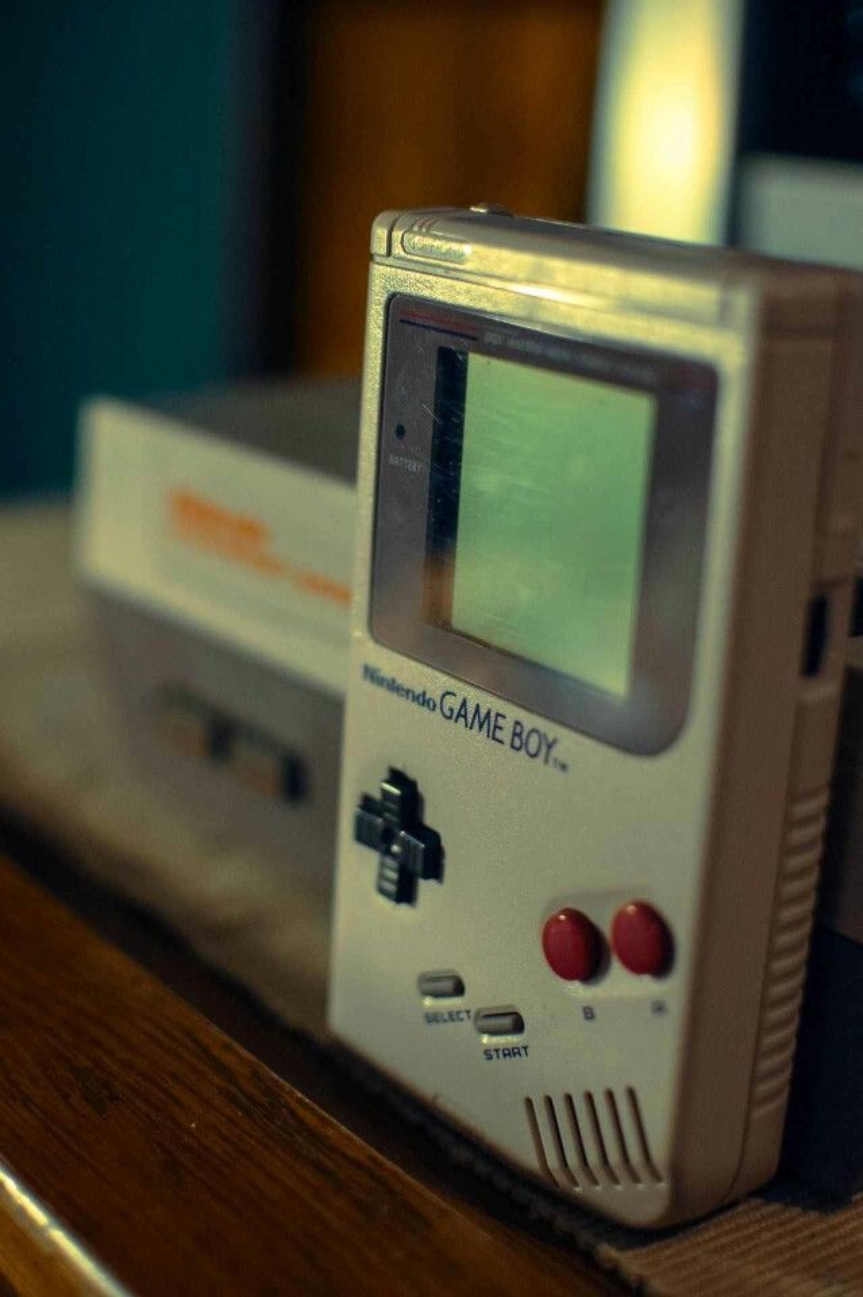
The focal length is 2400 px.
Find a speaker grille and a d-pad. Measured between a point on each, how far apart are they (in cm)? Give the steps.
Speaker grille: at (592, 1140), depth ≈ 39.7 cm
D-pad: at (399, 838), depth ≈ 42.3 cm
Gap in the image plane ≈ 5.8 cm
Depth gap = 42.3 − 39.7 = 2.6 cm
Straight-line distance = √(gap in the image plane² + depth gap²) = √(5.8² + 2.6²) = 6.4 cm
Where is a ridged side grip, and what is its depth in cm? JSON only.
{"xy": [788, 950], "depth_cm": 38.7}
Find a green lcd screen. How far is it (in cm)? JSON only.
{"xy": [551, 518], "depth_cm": 38.8}
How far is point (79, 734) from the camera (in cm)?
61.4
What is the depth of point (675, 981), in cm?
37.6
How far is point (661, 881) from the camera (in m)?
0.375
